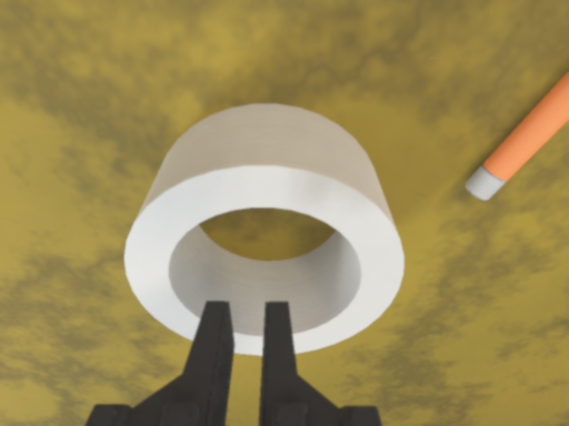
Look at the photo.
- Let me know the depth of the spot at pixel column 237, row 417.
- 33.6cm
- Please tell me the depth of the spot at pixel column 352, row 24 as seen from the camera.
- 13.3cm
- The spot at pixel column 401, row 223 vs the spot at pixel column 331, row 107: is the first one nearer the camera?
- no
